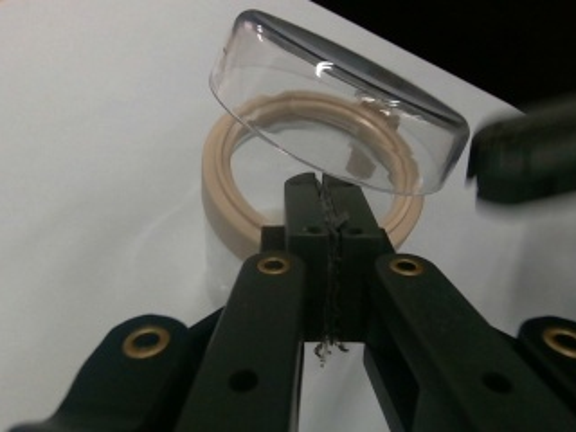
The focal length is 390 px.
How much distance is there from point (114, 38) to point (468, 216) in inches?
11.78

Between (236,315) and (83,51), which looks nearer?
(236,315)

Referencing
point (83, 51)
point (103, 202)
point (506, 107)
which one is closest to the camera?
point (103, 202)

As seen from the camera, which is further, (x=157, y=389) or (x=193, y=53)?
(x=193, y=53)

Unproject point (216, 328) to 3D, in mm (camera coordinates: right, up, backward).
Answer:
(-11, -18, -61)

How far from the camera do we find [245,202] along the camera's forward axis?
0.12 m

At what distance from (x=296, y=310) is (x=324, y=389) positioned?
0.14m

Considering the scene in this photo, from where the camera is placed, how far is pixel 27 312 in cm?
18.6

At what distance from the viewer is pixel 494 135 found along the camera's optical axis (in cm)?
13.4

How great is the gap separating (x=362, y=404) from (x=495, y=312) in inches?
3.87

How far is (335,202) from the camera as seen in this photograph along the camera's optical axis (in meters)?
0.10

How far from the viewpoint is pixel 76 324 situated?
0.19m

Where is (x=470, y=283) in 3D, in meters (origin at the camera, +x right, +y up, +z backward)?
(0.109, -0.040, -0.231)

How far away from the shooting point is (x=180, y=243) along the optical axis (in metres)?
0.22

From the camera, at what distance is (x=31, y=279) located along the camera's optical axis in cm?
19.5

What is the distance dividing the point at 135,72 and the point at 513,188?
267 millimetres

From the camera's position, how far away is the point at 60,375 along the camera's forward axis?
0.17 m

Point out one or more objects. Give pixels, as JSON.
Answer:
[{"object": "beige ring", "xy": [243, 193]}, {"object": "clear lid", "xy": [339, 112]}]
